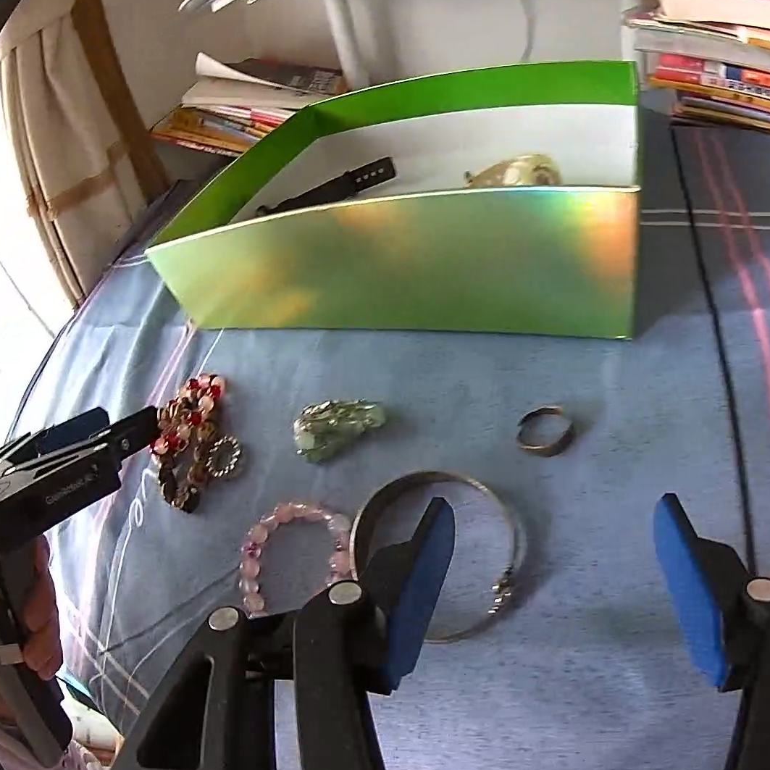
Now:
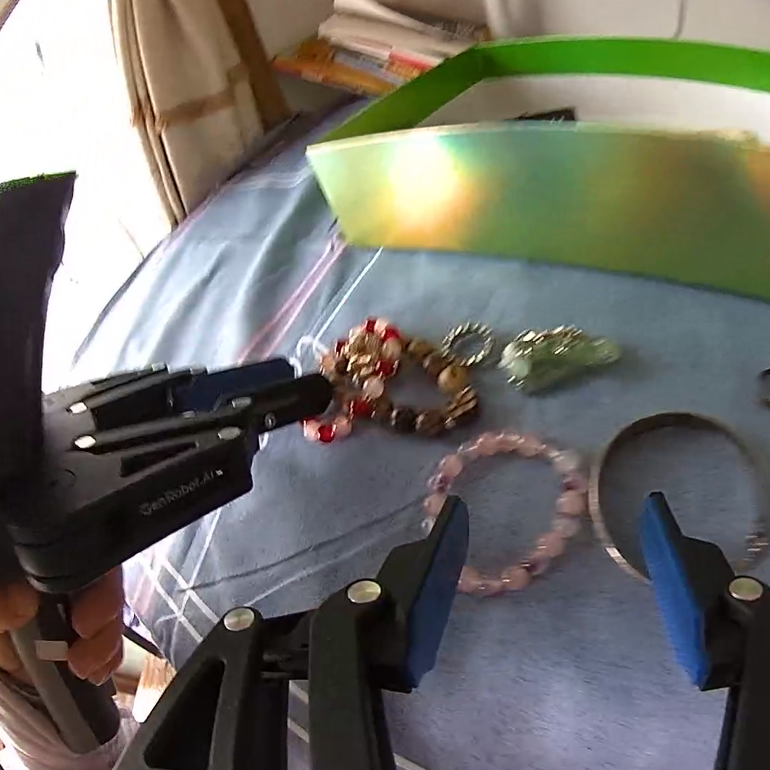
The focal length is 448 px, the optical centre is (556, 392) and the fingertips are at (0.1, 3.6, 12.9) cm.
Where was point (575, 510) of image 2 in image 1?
[342, 568]
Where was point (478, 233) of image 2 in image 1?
[289, 310]
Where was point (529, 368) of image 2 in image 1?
[314, 440]
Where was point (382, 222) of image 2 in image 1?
[217, 307]
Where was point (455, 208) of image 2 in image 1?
[262, 290]
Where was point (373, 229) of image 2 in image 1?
[212, 314]
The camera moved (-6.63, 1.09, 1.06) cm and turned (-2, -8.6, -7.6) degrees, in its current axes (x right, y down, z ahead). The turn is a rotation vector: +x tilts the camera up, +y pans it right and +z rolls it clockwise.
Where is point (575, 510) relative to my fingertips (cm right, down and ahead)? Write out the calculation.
In image 1: (342, 568)
Lens distortion: too large to triangulate
Depth ≈ 13.9 cm
Right of the camera = (x - centre x) × depth / focal length = (575 - 556) × 13.9 / 448 = 0.6 cm
Down from the camera = (y - centre y) × depth / focal length = (510 - 392) × 13.9 / 448 = 3.7 cm
From the fingertips = (right, down, depth) - fingertips = (0.6, 3.7, 13.9) - (0.1, 3.6, 12.9) = (0.5, 0.1, 1.0) cm
Would the fingertips close on that exact spot? maybe
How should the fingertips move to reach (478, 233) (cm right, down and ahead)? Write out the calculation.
In image 1: (289, 310)
Lens distortion: too large to triangulate
Depth ≈ 20.6 cm
Right of the camera ≈ -3.8 cm
Down from the camera ≈ -7.7 cm
From the fingertips = (right, down, depth) - fingertips = (-3.8, -7.7, 20.6) - (0.1, 3.6, 12.9) = (-3.9, -11.3, 7.7) cm
Would the fingertips close on that exact spot? no
